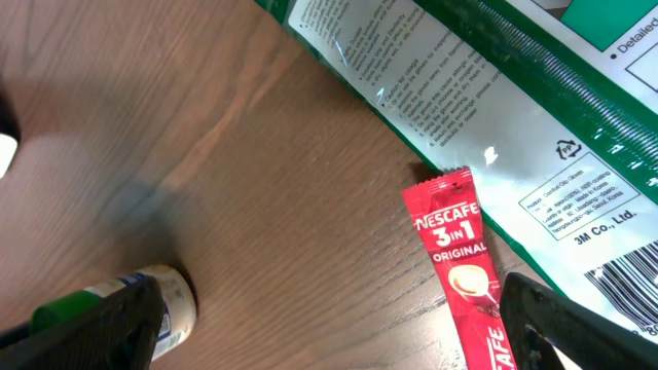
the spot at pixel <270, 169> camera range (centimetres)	22.0
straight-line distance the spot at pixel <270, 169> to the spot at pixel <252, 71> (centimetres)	6.5
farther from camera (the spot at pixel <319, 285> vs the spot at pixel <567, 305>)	spot at pixel <319, 285>
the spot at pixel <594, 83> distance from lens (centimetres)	11.8
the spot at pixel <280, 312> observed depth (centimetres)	22.9
